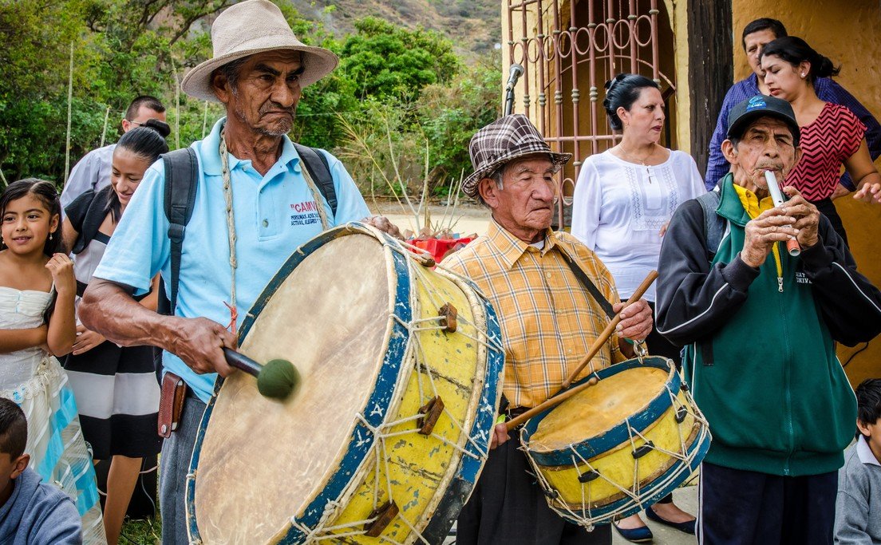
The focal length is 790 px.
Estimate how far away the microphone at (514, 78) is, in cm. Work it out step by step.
Edges: (518, 63), (513, 88)
Physical size across the line of sight: about 18.1 cm
Size in pixels = sqrt((518 - 513)^2 + (88 - 63)^2) = 25 px
Depth = focal length * physical size / size in pixels = 790 * 18.1 / 25 = 572.0 cm
